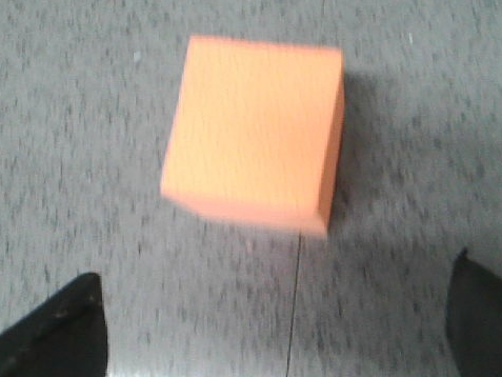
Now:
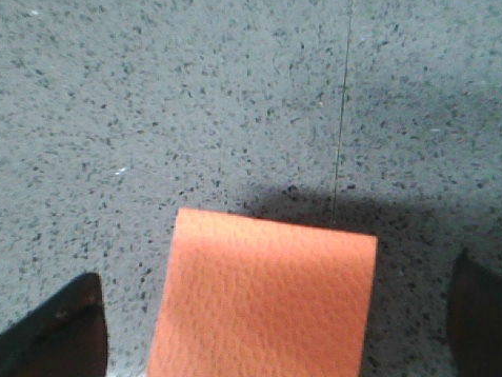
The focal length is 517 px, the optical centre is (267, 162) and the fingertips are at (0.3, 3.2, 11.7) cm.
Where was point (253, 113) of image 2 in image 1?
[249, 7]
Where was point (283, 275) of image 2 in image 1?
[270, 84]
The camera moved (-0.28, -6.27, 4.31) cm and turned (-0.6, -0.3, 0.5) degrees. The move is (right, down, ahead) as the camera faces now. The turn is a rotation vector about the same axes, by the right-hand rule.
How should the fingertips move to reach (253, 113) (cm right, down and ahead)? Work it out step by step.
Match in image 1: (249, 7)
Lens distortion: small
With the camera's turn undone = (249, 7) rotated by (0.6, 0.3, -0.5) degrees = (250, 1)
Shift in y = 1 - 113 = -112 px
Pixels from centre = 1 - 162 = -161 px
Depth = (focal length · move down - pixels from centre · move ahead) / shift = (517 · (-6.27) - (-161) · 4.31) / (-112) = (-3241.59 - (-693.91)) / (-112) = -2547.68 / (-112) = 22.7 cm
Right of the camera = (x - centre x) · depth / focal length = (253 - 267) · 22.7 / 517 = -0.6 cm
Down from the camera = (y - centre y) · depth / focal length = (113 - 162) · 22.7 / 517 = -2.2 cm
From the fingertips = (right, down, depth) - fingertips = (-0.6, -2.2, 22.7) - (0.3, 3.2, 11.7) = (-0.9, -5.4, 11.0) cm
Between the fingers? no
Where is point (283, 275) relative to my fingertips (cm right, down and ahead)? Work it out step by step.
Match in image 1: (270, 84)
Lens distortion: small
With the camera's turn undone = (270, 84) rotated by (0.6, 0.3, -0.5) degrees = (272, 78)
Shift in y = 78 - 275 = -197 px
Pixels from centre = 78 - 162 = -84 px
Depth = (focal length · move down - pixels from centre · move ahead) / shift = (517 · (-6.27) - (-84) · 4.31) / (-197) = (-3241.59 - (-362.04)) / (-197) = -2879.55 / (-197) = 14.6 cm
Right of the camera = (x - centre x) · depth / focal length = (283 - 267) · 14.6 / 517 = 0.5 cm
Down from the camera = (y - centre y) · depth / focal length = (275 - 162) · 14.6 / 517 = 3.2 cm
From the fingertips = (right, down, depth) - fingertips = (0.5, 3.2, 14.6) - (0.3, 3.2, 11.7) = (0.2, 0.0, 2.9) cm
Between the fingers? no
